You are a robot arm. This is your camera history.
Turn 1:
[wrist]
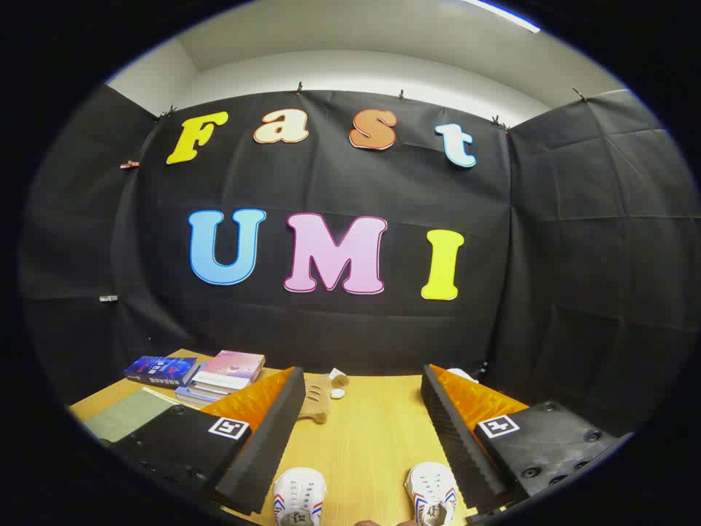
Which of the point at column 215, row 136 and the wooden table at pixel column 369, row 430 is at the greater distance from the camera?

The farther one is the point at column 215, row 136.

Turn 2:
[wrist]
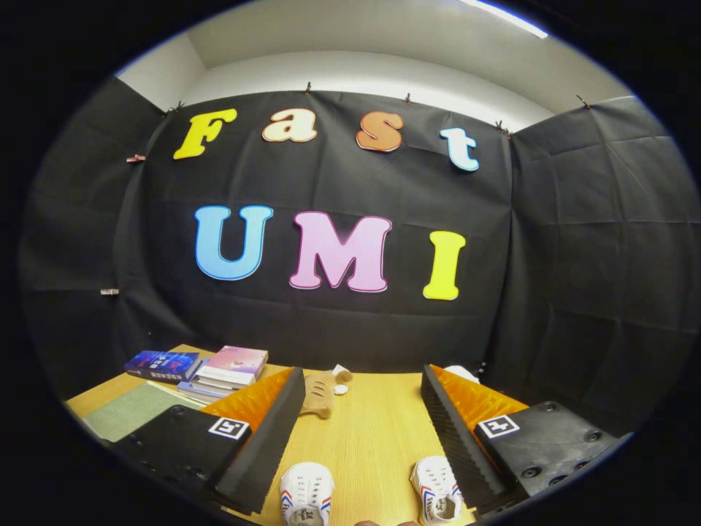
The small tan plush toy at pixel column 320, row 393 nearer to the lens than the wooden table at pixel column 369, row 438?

No.

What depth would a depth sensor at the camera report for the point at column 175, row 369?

Approximately 508 mm.

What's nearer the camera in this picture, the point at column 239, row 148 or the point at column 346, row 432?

The point at column 346, row 432 is closer to the camera.

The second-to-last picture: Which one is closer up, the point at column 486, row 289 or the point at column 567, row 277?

Pretty sure it's the point at column 567, row 277.

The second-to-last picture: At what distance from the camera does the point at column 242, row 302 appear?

Estimated at 834 mm.

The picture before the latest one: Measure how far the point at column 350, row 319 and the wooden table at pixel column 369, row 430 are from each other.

About 473 mm apart.

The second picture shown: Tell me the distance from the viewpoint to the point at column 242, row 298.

The camera is 846 mm from the point at column 242, row 298.

